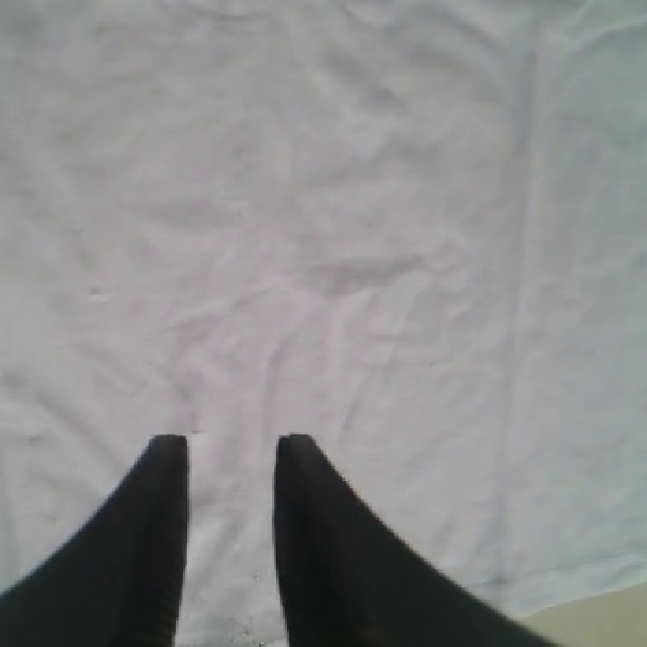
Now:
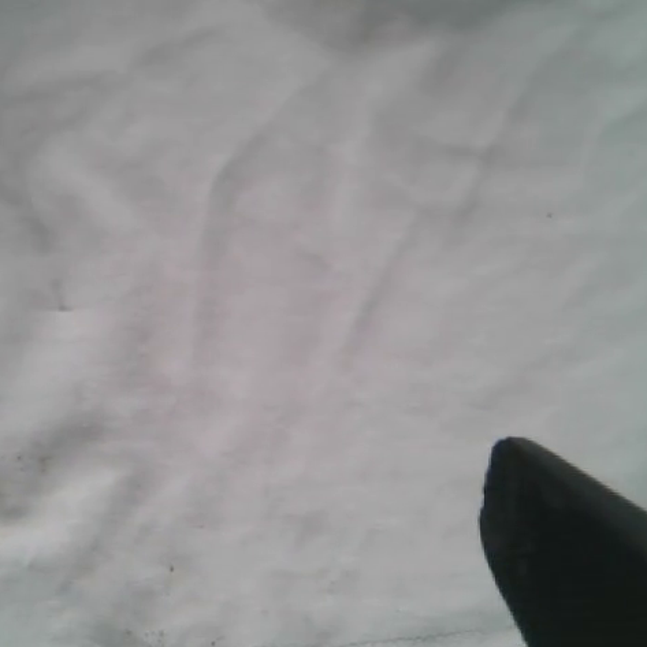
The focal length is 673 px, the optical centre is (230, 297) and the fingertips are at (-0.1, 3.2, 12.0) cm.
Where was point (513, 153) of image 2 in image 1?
[411, 336]
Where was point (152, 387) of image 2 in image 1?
[241, 472]
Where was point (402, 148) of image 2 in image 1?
[358, 338]
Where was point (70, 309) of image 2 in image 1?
[199, 432]
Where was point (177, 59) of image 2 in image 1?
[250, 303]
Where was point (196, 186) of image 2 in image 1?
[260, 363]
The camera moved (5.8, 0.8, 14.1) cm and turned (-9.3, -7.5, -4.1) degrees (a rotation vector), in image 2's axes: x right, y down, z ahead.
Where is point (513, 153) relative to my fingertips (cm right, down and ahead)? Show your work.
In image 1: (411, 336)
Lens distortion: small
Corrected for the turn = (411, 336) rotated by (9.3, 7.5, 4.1) degrees = (511, 242)
Disparity in y = 242 - 153 = 89 px
Pixels from centre = 242 - 297 = -55 px
Depth = (focal length * move down - pixels from centre * move ahead) / disparity = (673 * 0.8 - (-55) * 14.1) / 89 = (538.4 - (-775.5)) / 89 = 1313.9 / 89 = 14.8 cm
Right of the camera = (x - centre x) * depth / focal length = (513 - 230) * 14.8 / 673 = 6.2 cm
Down from the camera = (y - centre y) * depth / focal length = (153 - 297) * 14.8 / 673 = -3.2 cm
From the fingertips = (right, down, depth) - fingertips = (6.2, -3.2, 14.8) - (-0.1, 3.2, 12.0) = (6.3, -6.4, 2.8) cm
Between the fingers? no
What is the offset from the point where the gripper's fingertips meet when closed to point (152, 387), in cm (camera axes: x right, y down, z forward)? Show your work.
In image 1: (241, 472)
Lens distortion: small
Corrected for the turn = (241, 472) rotated by (9.3, 7.5, 4.1) degrees = (320, 364)
Disparity in x = 320 - 152 = 168 px
Pixels from centre = 320 - 230 = 90 px
Depth = (focal length * move right - pixels from centre * move ahead) / disparity = (673 * 5.8 - 90 * 14.1) / 168 = (3903.4 - 1269) / 168 = 2634.4 / 168 = 15.7 cm
Right of the camera = (x - centre x) * depth / focal length = (152 - 230) * 15.7 / 673 = -1.8 cm
Down from the camera = (y - centre y) * depth / focal length = (387 - 297) * 15.7 / 673 = 2.1 cm
From the fingertips = (right, down, depth) - fingertips = (-1.8, 2.1, 15.7) - (-0.1, 3.2, 12.0) = (-1.7, -1.1, 3.7) cm
Between the fingers? no
